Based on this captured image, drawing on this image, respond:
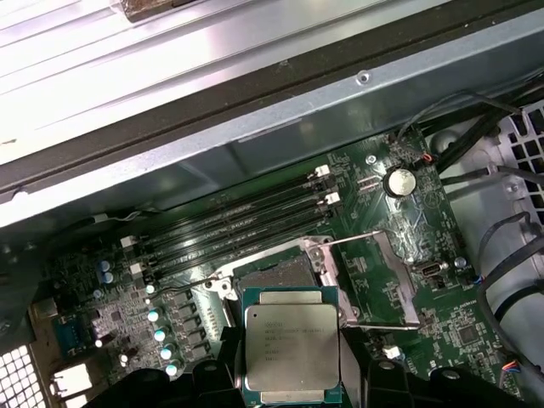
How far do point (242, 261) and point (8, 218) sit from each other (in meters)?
0.161

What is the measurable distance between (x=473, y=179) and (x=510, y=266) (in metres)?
0.090

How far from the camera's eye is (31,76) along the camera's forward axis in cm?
28.6

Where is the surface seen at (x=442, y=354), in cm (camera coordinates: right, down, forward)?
(12.5, 10.7, 24.5)

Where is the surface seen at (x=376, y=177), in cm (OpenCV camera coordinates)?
(7.9, -2.4, 25.2)

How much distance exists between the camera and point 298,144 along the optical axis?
0.204 meters

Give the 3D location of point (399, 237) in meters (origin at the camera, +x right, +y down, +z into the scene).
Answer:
(0.094, 0.022, 0.250)

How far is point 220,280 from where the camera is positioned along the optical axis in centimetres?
24.8

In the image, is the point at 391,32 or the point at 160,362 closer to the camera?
the point at 391,32

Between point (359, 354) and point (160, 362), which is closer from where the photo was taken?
point (359, 354)

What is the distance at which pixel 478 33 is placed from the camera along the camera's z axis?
105 mm

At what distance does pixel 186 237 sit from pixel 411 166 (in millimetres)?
177

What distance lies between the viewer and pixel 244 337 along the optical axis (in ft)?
0.477

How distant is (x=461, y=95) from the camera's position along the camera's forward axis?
0.731ft

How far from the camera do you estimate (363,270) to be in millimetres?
249

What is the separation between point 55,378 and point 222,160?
18.9 cm

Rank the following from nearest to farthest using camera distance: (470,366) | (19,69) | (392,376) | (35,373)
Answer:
(392,376) → (35,373) → (470,366) → (19,69)

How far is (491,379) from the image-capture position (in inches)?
9.60

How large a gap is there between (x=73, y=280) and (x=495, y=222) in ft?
1.083

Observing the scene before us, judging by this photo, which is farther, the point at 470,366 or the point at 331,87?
the point at 470,366

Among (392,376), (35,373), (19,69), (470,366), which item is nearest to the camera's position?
(392,376)

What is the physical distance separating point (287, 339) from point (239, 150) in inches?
3.57

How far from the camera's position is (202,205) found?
25.3 centimetres
